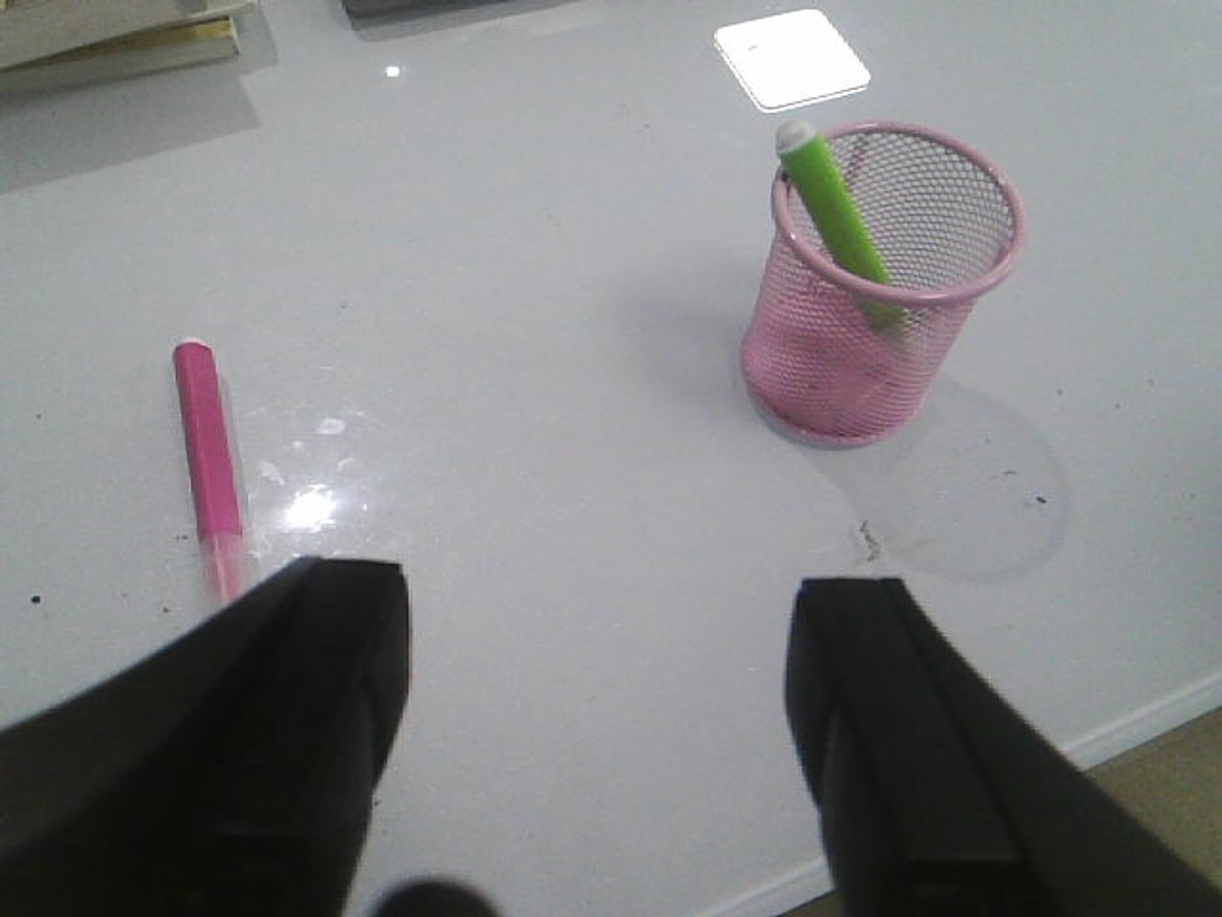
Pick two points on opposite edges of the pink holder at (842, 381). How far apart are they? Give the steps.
Real size ≈ 12.7 cm
Edges: (768, 412), (949, 138)
Apparent size = √((949 − 768)² + (412 − 138)²) = 328 px
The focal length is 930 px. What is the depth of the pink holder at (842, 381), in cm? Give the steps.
Distance = focal length × real size / apparent size = 930 × 12.7 / 328 = 36.0 cm
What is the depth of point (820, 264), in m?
0.315
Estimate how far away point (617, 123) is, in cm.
50.1
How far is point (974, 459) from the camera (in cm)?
39.4
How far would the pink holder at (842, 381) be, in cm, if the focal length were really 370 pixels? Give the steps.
Distance = focal length × real size / apparent size = 370 × 12.7 / 328 = 14.3 cm
